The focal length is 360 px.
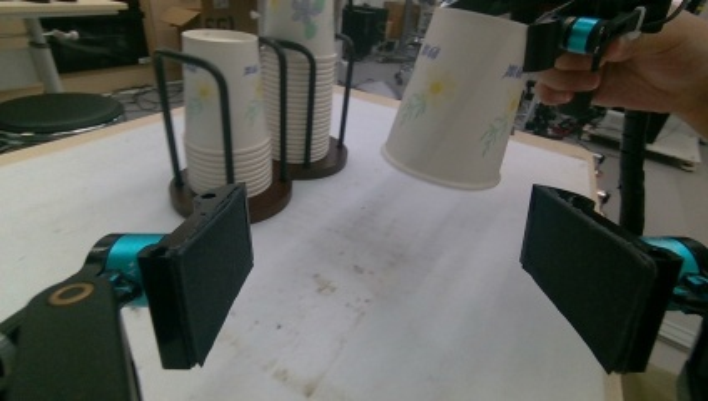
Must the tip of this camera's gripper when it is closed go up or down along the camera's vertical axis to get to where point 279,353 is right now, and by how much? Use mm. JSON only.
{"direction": "down", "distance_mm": 79}

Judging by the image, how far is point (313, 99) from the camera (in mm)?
336

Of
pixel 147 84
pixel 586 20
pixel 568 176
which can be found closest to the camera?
pixel 586 20

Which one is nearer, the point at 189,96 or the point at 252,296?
the point at 252,296

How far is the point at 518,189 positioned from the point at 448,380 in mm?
271

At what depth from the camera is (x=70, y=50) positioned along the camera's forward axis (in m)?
2.26

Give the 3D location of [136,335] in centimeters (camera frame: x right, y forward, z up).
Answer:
(-12.4, 20.4, -7.6)

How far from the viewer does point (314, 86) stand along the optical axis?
32.9cm

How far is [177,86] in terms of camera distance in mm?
2704

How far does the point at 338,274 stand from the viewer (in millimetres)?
262

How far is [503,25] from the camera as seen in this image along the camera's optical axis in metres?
0.16

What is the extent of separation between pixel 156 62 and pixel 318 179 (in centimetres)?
17.7

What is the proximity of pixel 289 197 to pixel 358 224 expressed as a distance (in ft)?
0.23

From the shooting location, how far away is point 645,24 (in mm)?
173

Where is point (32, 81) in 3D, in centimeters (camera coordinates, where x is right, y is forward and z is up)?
(-154.3, 172.7, 57.4)

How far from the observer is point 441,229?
324mm

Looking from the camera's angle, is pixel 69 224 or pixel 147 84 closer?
pixel 69 224

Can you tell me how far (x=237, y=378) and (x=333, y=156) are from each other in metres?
0.26

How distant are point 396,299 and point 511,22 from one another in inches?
6.89

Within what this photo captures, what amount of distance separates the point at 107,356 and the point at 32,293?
0.803ft

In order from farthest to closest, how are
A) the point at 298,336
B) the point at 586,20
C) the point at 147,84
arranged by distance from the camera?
the point at 147,84, the point at 298,336, the point at 586,20

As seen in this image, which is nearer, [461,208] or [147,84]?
[461,208]

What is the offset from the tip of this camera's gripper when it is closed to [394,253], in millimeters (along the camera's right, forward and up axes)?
(23, 175, -34)

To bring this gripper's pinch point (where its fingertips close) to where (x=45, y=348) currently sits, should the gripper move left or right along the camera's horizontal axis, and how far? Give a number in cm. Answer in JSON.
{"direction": "left", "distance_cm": 4.9}

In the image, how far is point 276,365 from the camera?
0.648 feet

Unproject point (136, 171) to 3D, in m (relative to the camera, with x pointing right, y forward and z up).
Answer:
(-0.216, 0.358, 0.029)

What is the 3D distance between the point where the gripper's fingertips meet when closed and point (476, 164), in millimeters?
96
